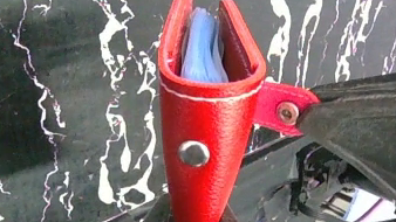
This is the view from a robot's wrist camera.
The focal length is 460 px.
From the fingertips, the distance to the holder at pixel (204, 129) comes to 6 cm.
